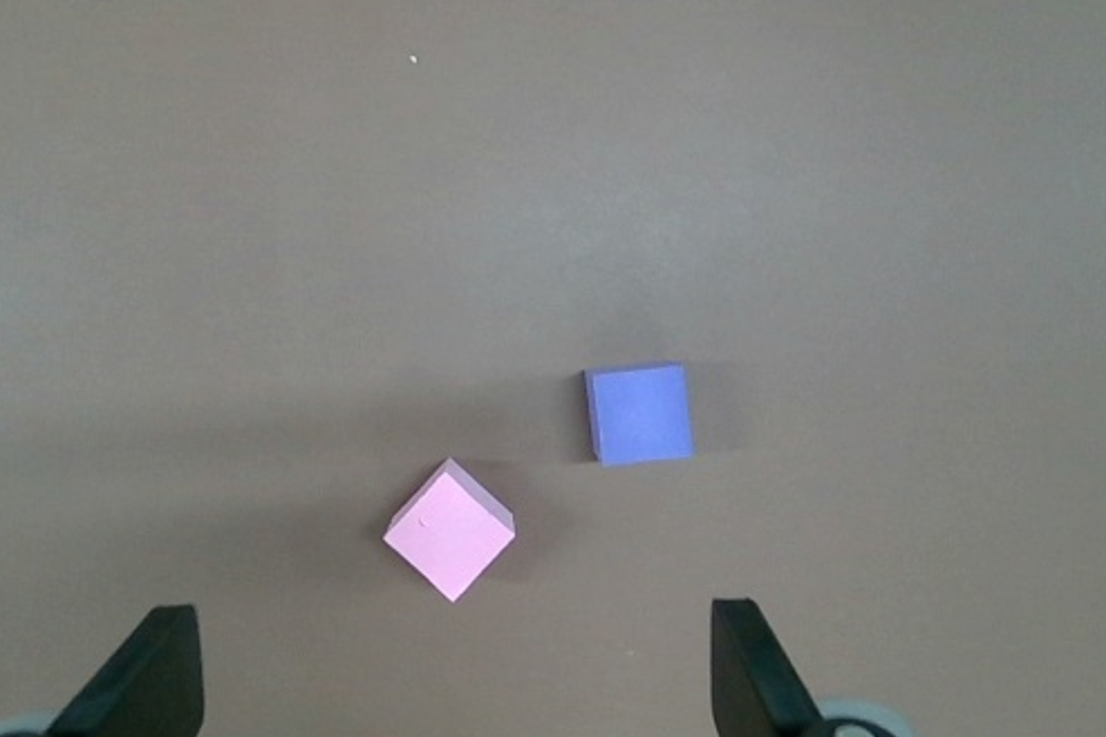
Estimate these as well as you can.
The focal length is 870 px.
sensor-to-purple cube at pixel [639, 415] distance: 56 centimetres
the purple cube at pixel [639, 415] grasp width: 6 centimetres
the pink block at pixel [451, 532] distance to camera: 56 centimetres
